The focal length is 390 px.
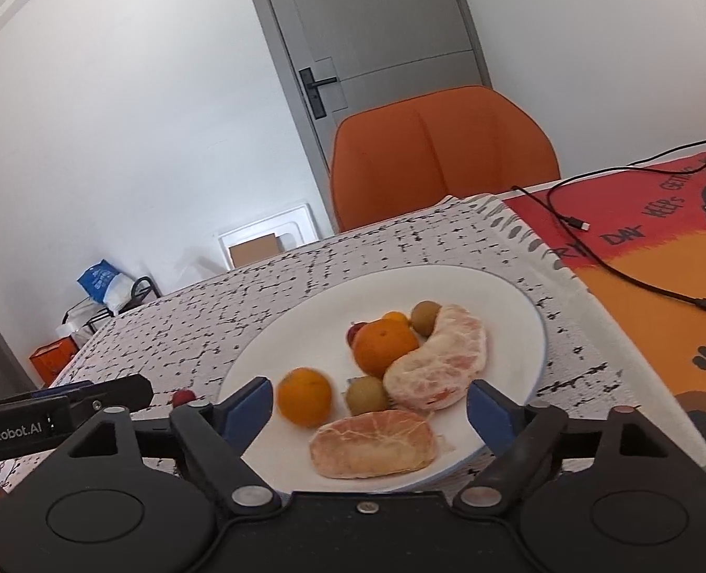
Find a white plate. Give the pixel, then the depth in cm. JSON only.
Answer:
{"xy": [508, 306], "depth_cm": 23.2}

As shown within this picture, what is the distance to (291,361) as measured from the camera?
284 mm

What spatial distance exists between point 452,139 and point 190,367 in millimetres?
678

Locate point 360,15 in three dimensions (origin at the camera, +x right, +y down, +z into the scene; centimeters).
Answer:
(1.9, -115.8, 137.6)

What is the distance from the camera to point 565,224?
0.373 meters

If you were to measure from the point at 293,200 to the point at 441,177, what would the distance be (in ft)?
3.506

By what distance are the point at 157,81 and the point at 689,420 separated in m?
1.995

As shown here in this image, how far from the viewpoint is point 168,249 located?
1.830 meters

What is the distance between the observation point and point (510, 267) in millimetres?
327

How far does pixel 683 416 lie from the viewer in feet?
0.434

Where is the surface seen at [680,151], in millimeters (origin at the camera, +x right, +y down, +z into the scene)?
(677, -287, 561)

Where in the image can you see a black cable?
(612, 265)

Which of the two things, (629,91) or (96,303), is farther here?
(96,303)

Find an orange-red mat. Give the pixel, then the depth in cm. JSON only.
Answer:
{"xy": [670, 254], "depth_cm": 26.7}

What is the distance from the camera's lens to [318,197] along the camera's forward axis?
1736 millimetres

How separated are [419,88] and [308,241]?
0.859m

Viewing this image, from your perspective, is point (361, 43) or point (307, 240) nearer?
point (361, 43)

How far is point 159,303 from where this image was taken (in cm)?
57.4

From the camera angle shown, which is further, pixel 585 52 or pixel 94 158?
pixel 94 158

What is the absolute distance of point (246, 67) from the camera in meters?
1.469
